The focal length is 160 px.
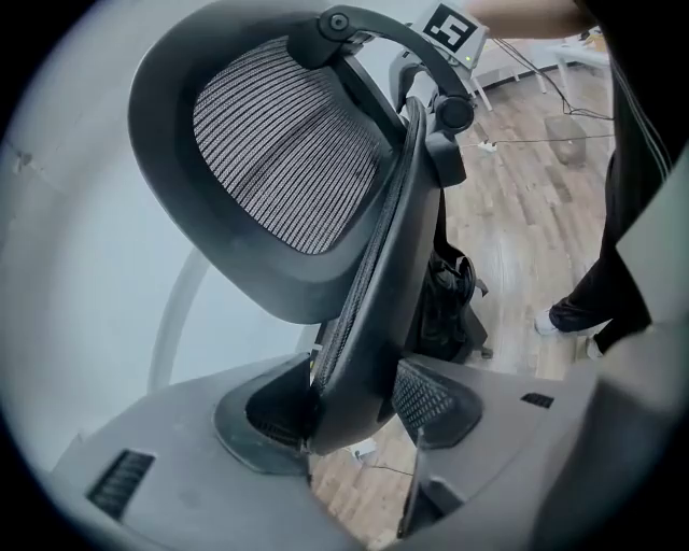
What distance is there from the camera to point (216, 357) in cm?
103.6

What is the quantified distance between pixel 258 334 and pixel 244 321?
158mm

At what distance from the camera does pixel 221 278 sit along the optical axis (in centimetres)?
108.6

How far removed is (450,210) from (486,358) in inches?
43.71

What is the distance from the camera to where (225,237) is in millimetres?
123

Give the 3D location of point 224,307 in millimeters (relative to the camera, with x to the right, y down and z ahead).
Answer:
(-970, 257, 1096)

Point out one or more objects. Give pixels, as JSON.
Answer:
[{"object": "mesh headrest", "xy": [285, 150]}]

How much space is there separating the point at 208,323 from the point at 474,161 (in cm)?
268.3

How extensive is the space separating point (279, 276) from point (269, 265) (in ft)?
0.042

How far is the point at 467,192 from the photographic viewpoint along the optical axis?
1.078 m

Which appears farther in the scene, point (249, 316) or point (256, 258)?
point (249, 316)

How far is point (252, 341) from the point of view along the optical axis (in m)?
1.205

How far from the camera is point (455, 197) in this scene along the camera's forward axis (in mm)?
1157

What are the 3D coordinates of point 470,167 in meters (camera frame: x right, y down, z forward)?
(1.136, -0.990, 1.116)

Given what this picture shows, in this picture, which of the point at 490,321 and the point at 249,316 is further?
the point at 249,316

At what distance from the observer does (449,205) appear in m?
1.184

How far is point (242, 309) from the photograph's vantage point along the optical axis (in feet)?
3.877

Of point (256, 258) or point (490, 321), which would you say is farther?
point (490, 321)
